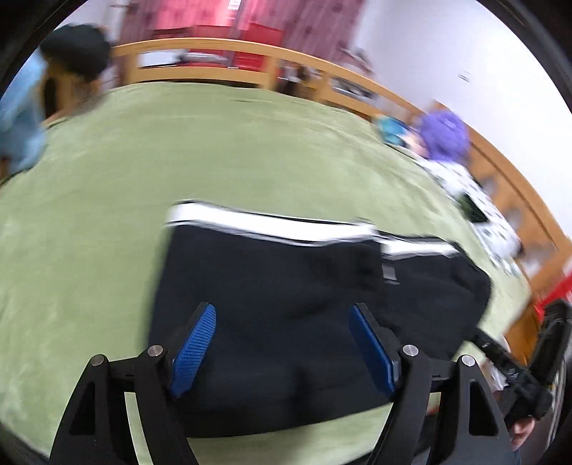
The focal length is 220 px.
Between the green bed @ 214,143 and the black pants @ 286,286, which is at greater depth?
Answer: The green bed
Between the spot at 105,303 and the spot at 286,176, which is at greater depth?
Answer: The spot at 286,176
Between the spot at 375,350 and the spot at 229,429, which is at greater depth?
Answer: The spot at 229,429
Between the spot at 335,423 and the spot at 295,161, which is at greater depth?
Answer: The spot at 295,161
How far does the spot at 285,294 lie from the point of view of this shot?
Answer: 0.235 meters
